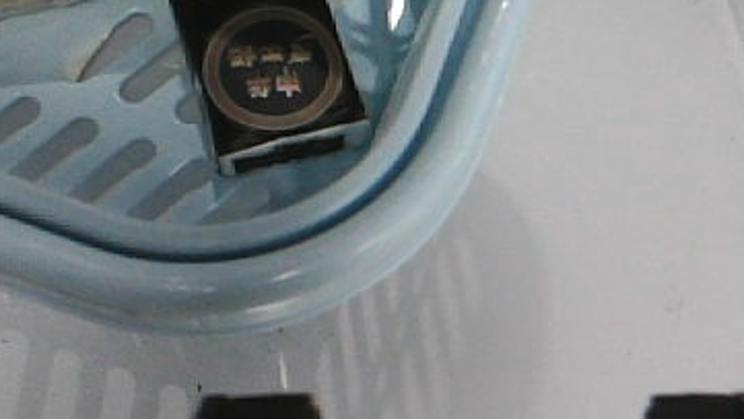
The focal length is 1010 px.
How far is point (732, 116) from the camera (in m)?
0.42
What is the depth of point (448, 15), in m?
0.21
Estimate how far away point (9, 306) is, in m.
0.36
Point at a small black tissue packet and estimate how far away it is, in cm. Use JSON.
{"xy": [256, 27], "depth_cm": 37.0}
